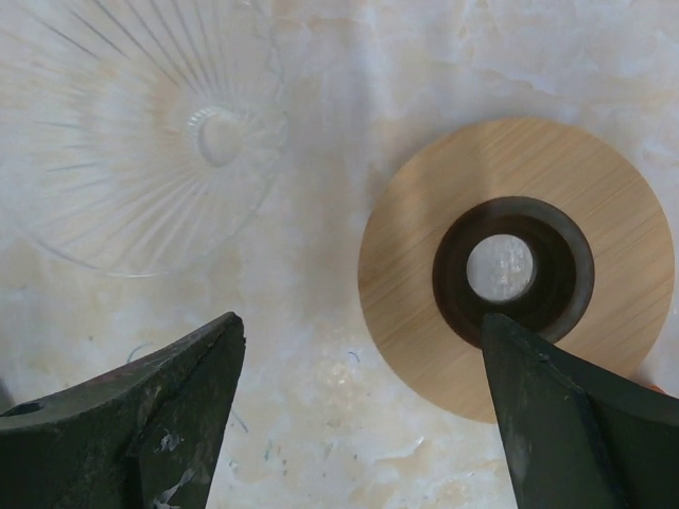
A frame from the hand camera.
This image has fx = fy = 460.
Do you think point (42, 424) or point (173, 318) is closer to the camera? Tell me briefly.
Looks like point (42, 424).

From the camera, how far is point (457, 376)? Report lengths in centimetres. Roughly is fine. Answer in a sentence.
I'd say 18 centimeters.

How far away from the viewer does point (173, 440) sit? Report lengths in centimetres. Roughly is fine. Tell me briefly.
Close to 10 centimeters.

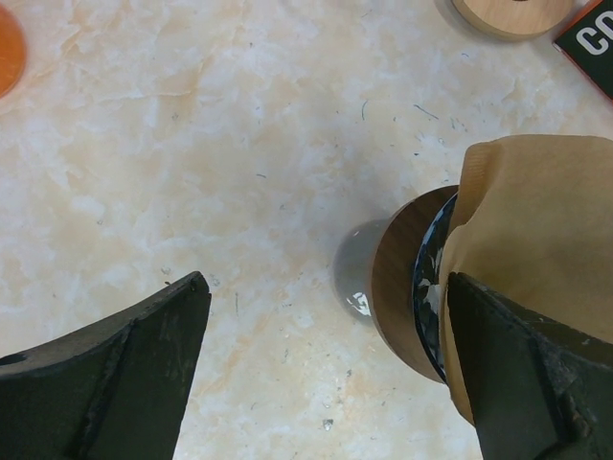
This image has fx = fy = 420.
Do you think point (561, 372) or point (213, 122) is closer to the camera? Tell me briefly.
Looks like point (561, 372).

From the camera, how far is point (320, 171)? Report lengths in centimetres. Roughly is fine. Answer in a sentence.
I'd say 34 centimeters.

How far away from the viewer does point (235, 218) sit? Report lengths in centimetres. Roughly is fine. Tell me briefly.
Close to 33 centimeters.

